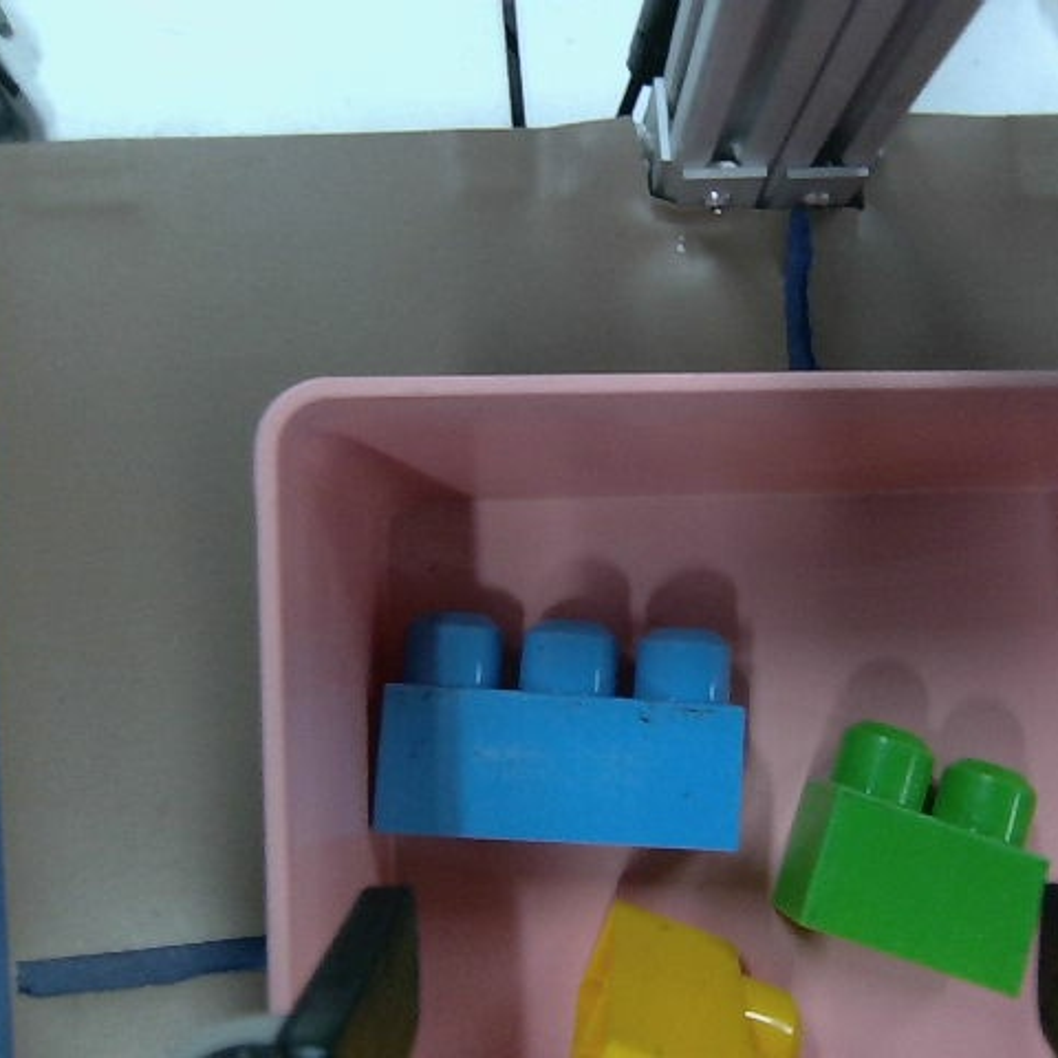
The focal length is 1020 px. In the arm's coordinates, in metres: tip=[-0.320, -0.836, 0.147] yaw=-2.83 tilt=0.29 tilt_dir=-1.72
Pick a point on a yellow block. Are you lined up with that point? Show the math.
Yellow block: pixel (666, 990)
Spot straight below the gripper: (652, 814)
Offset right in the image: about 0.003 m
Offset up in the image: about -0.044 m
Image right, in the arm's axes = (cos(yaw), sin(yaw)) = (cos(-2.83), sin(-2.83)) = (-0.952, -0.307)
Image up, in the arm's axes = (-sin(yaw), cos(yaw)) = (0.307, -0.952)
Move = offset right * image right + offset up * image up = 0.003 * (-0.952, -0.307) + (-0.044) * (0.307, -0.952) = (-0.016, 0.041) m
New position = tip + move = (-0.320, -0.836) + (-0.016, 0.041) = (-0.336, -0.795) m
Length of the move = sqrt((-0.016)^2 + 0.041^2) = 0.044 m
Lined up (within 0.02 m)? 0.044 >= 0.02, so no
